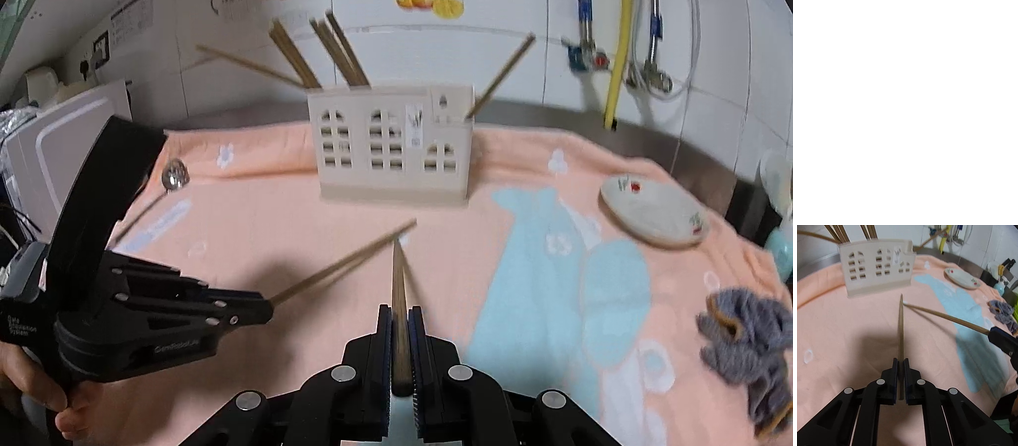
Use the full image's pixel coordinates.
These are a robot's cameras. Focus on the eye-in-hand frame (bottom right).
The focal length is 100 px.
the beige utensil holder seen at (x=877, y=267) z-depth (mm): 198
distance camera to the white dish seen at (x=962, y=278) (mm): 424
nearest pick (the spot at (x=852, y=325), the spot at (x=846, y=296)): spot at (x=852, y=325)
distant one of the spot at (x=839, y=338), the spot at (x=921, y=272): spot at (x=921, y=272)
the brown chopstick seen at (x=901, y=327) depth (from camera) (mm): 188
